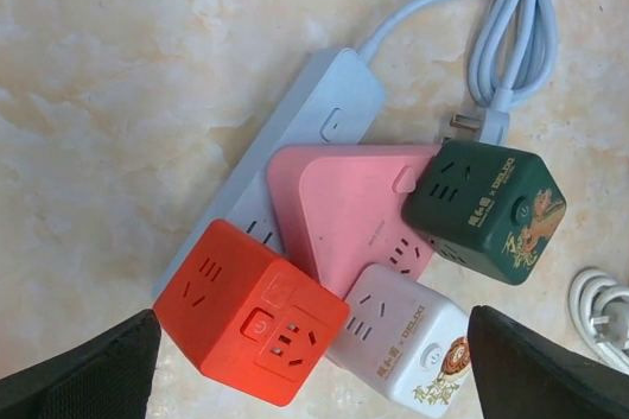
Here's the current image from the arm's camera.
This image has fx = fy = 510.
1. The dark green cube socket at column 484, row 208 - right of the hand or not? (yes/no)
Yes.
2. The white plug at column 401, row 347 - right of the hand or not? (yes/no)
Yes.
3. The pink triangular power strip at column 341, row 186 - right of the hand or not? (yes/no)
Yes.
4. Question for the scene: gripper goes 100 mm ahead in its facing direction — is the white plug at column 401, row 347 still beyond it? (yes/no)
No.
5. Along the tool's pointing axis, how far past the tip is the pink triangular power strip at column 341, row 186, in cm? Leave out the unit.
11.1
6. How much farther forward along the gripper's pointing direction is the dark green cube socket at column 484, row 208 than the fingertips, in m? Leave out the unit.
0.097
